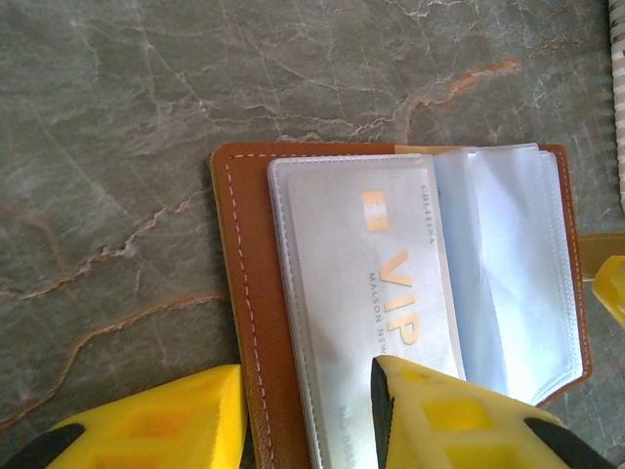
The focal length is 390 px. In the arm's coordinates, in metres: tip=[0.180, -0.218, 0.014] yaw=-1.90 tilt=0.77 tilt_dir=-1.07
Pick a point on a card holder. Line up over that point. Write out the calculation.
Card holder: at (240, 254)
Going straight down, the gripper lands at: (312, 377)
Gap right in the image ~ -0.018 m
Gap up in the image ~ 0.030 m
Image right, in the arm's axes = (cos(yaw), sin(yaw)) = (cos(-1.90), sin(-1.90)) = (-0.323, -0.946)
Image up, in the arm's axes = (-sin(yaw), cos(yaw)) = (0.946, -0.323)
Move = gap right * image right + gap up * image up = -0.018 * (-0.323, -0.946) + 0.030 * (0.946, -0.323) = (0.034, 0.007) m
Target = tip + move = (0.180, -0.218) + (0.034, 0.007) = (0.214, -0.211) m
Length of the move = sqrt(0.034**2 + 0.007**2) = 0.035 m
Already lined up (within 0.02 m)? 0.035 >= 0.02, so no
